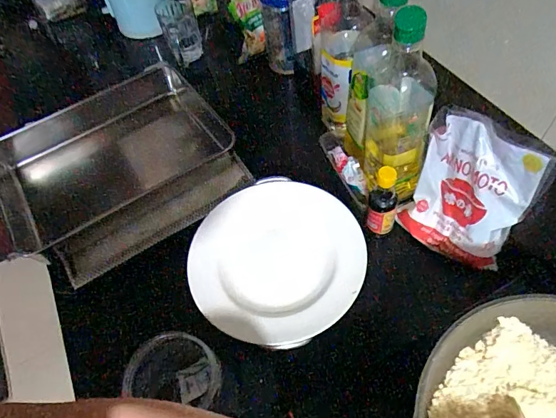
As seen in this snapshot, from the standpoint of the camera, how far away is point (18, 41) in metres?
1.378

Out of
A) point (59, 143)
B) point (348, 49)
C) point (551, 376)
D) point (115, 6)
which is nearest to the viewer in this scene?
point (551, 376)

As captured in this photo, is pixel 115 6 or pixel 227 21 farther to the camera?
pixel 115 6

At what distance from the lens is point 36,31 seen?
1.324 m

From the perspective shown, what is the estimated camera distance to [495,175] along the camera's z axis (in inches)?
18.98

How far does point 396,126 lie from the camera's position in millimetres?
570

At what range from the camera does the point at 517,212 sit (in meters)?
0.488

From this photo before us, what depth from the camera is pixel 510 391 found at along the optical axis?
363mm

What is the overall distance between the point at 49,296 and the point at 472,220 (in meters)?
1.654

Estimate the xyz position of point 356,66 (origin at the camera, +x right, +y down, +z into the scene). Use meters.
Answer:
(0.116, -0.208, 0.583)

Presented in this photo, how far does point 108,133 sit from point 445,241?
656 millimetres

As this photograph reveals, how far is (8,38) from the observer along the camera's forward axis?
1.404 metres

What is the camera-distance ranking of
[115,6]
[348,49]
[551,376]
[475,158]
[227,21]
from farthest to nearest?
[115,6] > [227,21] > [348,49] > [475,158] > [551,376]

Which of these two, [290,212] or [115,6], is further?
[115,6]

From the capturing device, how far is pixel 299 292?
48.3cm

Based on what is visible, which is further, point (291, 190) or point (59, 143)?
point (59, 143)

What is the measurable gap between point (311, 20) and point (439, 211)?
1.306 feet

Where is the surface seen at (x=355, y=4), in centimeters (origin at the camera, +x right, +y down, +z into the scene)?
(11.1, -29.2, 56.7)

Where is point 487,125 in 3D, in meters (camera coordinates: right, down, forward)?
(0.246, -0.098, 0.466)

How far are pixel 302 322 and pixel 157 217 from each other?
12.80 inches

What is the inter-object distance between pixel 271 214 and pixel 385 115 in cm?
21.0

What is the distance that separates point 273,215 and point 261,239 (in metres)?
0.036

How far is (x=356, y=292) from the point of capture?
453 millimetres
